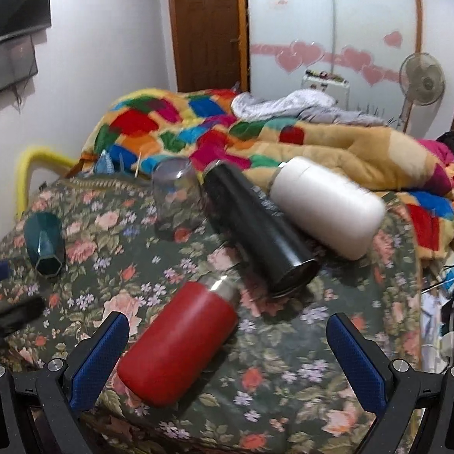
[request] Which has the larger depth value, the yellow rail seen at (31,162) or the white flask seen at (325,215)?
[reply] The yellow rail
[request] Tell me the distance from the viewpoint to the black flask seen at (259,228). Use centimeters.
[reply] 23.5 centimeters
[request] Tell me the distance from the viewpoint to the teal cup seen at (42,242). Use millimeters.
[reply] 260 millimeters
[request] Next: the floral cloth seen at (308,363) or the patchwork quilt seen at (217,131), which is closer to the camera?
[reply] The floral cloth
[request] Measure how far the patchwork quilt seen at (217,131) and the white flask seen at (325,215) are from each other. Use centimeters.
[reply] 53.8 centimeters
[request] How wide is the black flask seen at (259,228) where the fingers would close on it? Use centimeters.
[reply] 6.0 centimeters
